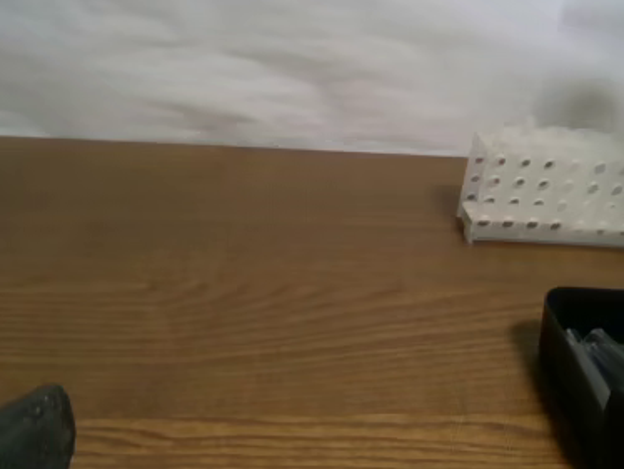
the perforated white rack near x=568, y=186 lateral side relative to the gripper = right
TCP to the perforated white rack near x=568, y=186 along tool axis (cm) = 37.3
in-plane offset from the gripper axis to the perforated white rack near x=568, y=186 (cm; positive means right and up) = 18.1, -10.9
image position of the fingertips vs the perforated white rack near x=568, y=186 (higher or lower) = lower
